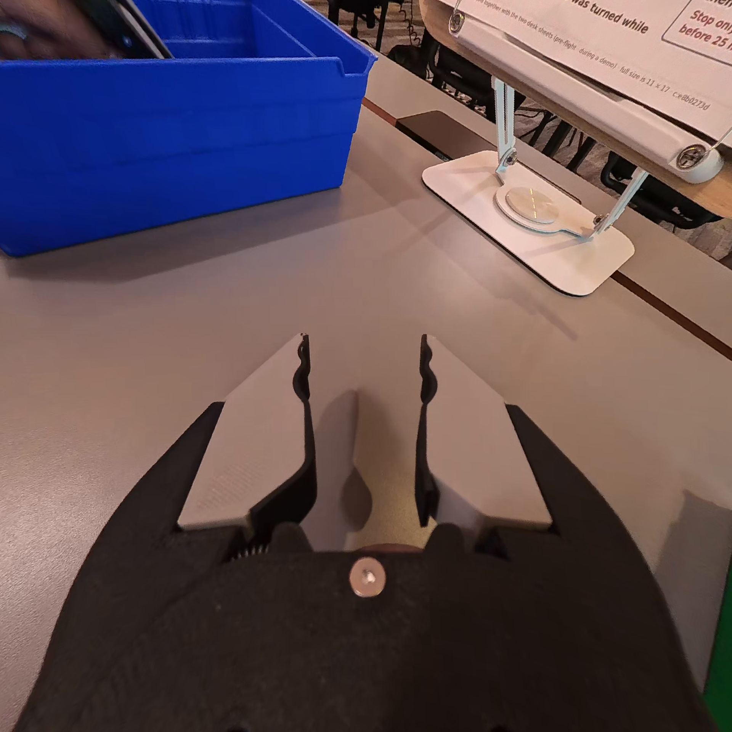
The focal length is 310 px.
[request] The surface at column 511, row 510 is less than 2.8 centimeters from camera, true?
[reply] no
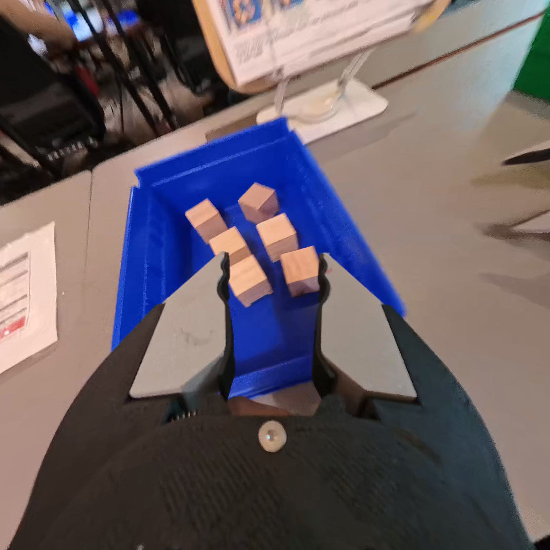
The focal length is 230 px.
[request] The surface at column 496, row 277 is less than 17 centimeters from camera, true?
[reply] no
